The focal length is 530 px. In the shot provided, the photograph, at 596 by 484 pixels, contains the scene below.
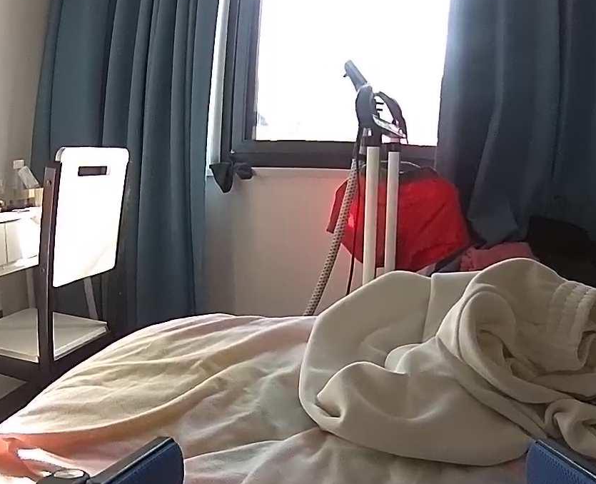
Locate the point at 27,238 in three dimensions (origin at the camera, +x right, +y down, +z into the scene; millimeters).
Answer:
(-801, -34, 1433)

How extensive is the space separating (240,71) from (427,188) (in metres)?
0.947

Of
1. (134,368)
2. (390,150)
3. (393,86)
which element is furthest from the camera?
(393,86)

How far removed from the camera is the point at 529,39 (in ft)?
5.214

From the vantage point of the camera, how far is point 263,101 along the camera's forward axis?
1994 millimetres

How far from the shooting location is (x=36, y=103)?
6.420 ft

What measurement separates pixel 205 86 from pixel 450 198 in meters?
0.965

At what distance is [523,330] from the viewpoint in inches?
18.20

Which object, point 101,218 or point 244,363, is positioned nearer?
point 244,363

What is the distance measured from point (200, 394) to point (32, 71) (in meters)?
1.917

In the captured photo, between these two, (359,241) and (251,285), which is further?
(251,285)

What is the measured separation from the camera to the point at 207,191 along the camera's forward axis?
1947 millimetres

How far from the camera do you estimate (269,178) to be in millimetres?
1907

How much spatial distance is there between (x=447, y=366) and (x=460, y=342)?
0.040 m

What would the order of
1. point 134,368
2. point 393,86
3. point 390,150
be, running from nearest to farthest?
point 134,368
point 390,150
point 393,86

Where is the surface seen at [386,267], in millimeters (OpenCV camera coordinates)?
(243, 69, 1451)

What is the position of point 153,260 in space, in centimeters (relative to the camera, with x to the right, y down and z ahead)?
(-52.8, 5.7, 189.2)

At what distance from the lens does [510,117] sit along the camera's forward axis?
1616 mm

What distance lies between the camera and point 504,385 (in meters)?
0.444

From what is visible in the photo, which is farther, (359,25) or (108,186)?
(359,25)

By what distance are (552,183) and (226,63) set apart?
1.263m

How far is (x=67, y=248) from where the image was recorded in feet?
4.279

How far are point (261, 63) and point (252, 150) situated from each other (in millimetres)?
353
